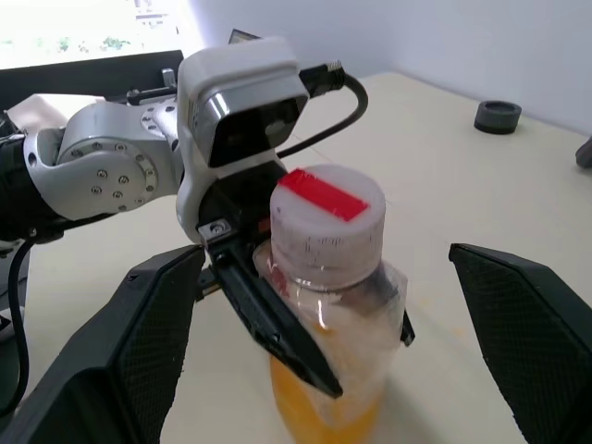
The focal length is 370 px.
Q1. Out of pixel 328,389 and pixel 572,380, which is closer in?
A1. pixel 572,380

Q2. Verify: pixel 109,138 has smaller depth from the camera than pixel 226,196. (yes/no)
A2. no

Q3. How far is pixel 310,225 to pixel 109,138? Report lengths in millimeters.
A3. 146

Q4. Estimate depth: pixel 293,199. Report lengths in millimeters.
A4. 130

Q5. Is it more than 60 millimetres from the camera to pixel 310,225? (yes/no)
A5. yes

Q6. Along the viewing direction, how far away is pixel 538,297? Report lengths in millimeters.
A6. 69

